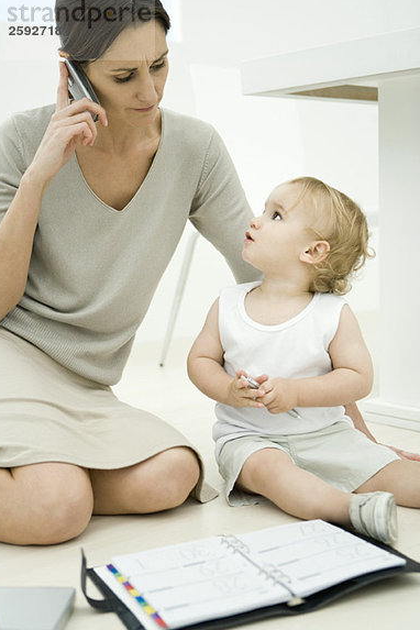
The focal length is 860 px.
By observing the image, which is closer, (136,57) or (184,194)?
(136,57)

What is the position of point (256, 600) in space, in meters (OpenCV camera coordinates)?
(0.05, 0.30, 0.89)

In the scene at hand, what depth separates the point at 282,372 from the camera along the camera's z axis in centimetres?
133

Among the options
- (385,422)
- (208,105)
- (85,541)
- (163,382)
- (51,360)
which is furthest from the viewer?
(208,105)

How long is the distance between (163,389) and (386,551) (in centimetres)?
123

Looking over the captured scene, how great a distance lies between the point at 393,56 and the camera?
1591 millimetres

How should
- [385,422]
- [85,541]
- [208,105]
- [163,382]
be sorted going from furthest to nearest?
1. [208,105]
2. [163,382]
3. [385,422]
4. [85,541]

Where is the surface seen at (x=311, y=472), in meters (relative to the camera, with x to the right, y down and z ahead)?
(0.16, 0.24, 1.32)

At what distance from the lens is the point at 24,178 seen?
1236mm

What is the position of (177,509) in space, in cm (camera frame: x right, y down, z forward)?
(-5, 29, 128)

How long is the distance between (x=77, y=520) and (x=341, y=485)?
402 millimetres

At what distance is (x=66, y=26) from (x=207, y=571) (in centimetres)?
77

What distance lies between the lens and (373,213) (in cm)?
238

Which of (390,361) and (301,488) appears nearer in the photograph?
(301,488)

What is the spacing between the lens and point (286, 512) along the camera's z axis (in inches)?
49.4

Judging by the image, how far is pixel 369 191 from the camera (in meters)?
3.46

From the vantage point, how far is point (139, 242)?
4.51 feet

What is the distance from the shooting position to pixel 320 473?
4.31 feet

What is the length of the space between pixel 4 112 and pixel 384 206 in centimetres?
105

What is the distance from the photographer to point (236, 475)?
1279mm

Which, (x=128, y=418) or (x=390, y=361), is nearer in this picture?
(x=128, y=418)

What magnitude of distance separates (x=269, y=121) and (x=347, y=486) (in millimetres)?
1943

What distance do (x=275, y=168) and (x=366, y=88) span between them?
95 cm
